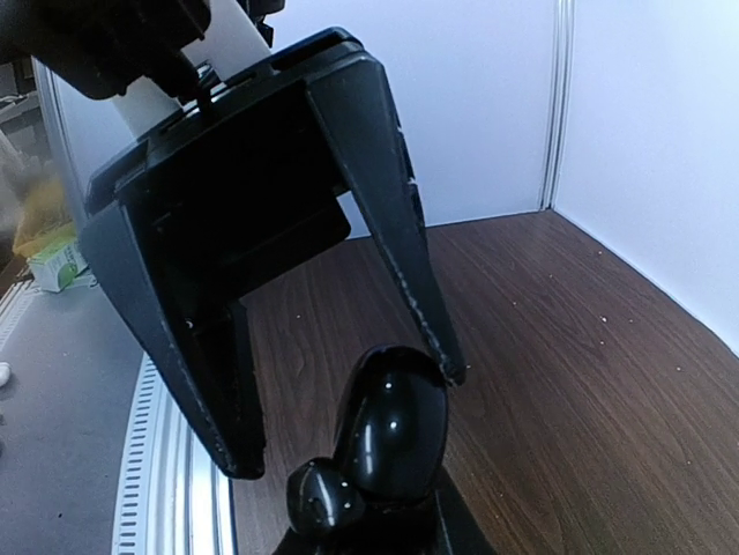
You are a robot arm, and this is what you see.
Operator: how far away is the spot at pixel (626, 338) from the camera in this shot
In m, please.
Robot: 0.475
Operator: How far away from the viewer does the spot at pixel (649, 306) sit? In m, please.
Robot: 0.528
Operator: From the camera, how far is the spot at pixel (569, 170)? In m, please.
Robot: 0.790
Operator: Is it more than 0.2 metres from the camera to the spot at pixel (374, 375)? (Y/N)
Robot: N
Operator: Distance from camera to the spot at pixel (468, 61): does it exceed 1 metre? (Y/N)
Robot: N
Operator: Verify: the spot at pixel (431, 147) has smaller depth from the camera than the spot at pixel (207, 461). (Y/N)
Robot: N
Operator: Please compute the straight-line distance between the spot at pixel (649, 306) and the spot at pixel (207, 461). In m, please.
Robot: 0.660
